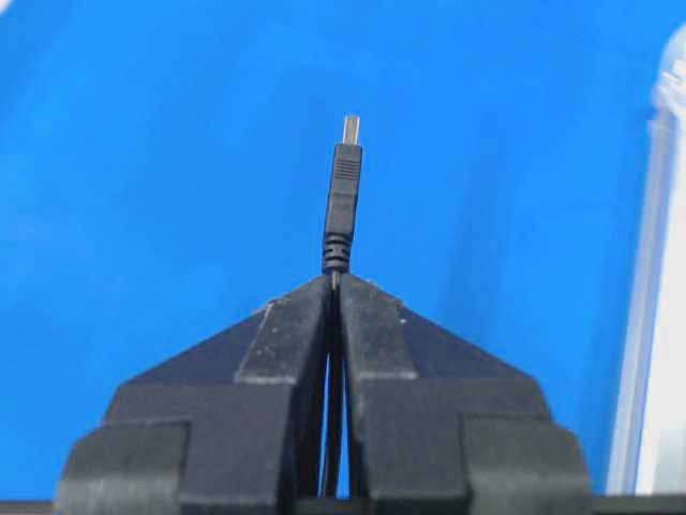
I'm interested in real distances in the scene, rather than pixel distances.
The spot at pixel <542, 264> and the spot at pixel <282, 102> sit about 12.6 centimeters from each other.
Out of the spot at pixel <107, 89> and the spot at pixel <124, 416>, closest to the camera is the spot at pixel <124, 416>.
Of the spot at pixel <547, 19> and the spot at pixel <542, 264>, the one farther from the camera is the spot at pixel <547, 19>.
The spot at pixel <543, 305> is at a depth of 25.6 centimeters.
The spot at pixel <282, 102> lies at roughly 29.6 centimeters from the camera.
distance from the spot at pixel <547, 19> to the spot at pixel <124, 416> is roughly 30.2 centimeters
The depth at the spot at pixel <518, 191> is 27.9 centimeters.
The distance from the spot at pixel <107, 89> to the spot at pixel <518, 191> is 17.6 centimeters.
